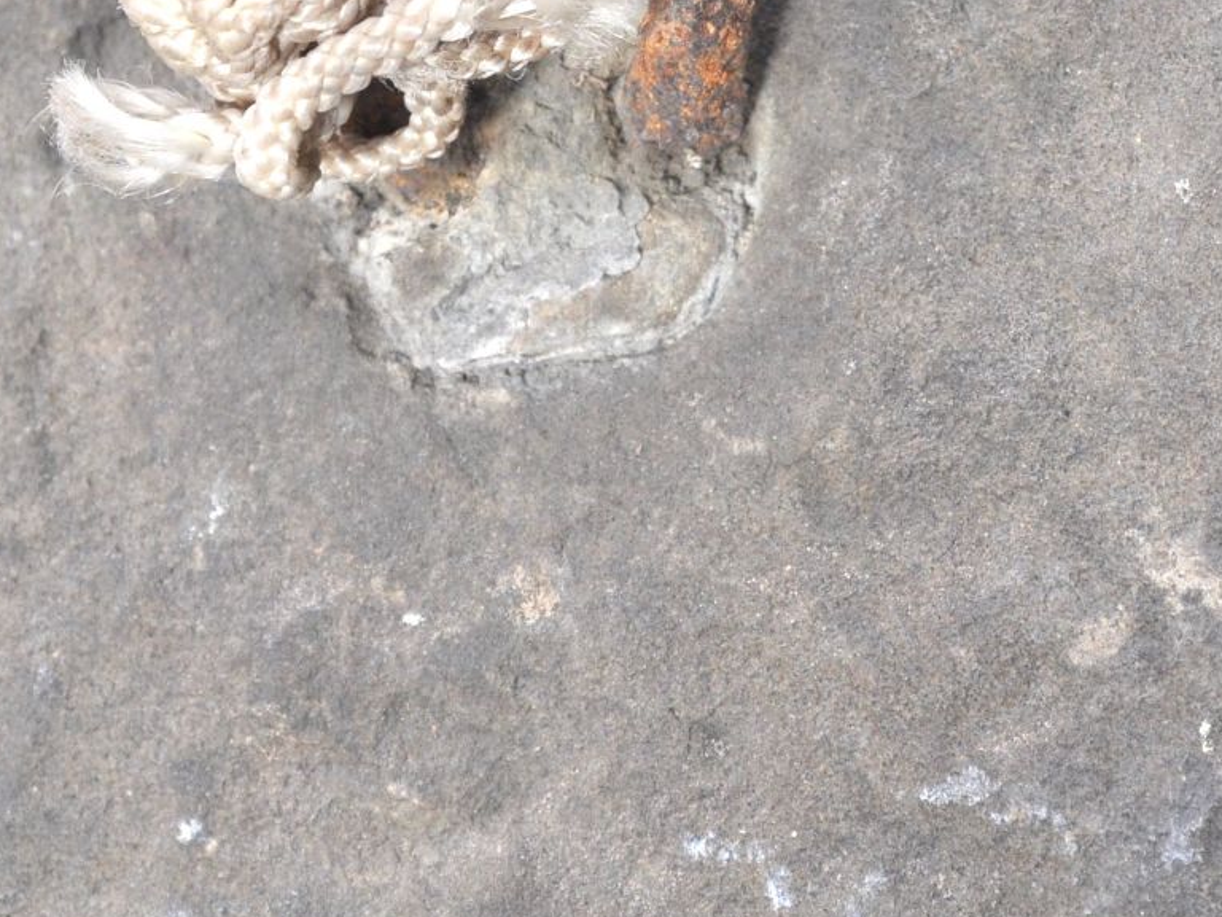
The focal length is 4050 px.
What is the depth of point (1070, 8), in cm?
58.9
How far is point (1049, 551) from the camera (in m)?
0.58
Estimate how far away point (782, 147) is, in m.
0.60
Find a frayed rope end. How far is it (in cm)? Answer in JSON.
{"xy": [137, 132], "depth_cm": 58.6}
